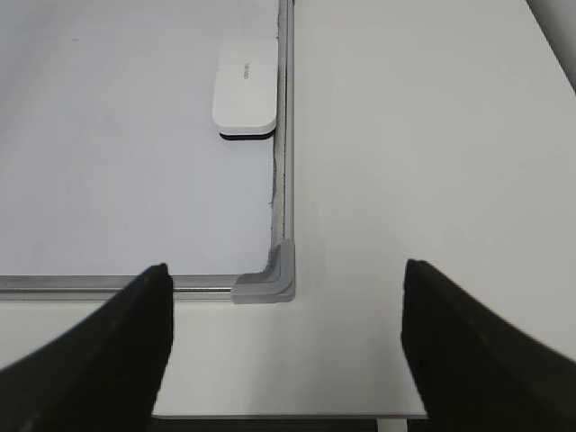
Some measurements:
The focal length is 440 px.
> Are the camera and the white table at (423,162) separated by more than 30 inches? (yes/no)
No.
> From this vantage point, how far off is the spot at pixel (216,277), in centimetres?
Approx. 33.7 centimetres.
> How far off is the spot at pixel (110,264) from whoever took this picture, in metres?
Approx. 0.353 metres.
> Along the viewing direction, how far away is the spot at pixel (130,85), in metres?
Approx. 0.479 metres.
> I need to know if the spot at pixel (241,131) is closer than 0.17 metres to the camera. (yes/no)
No.
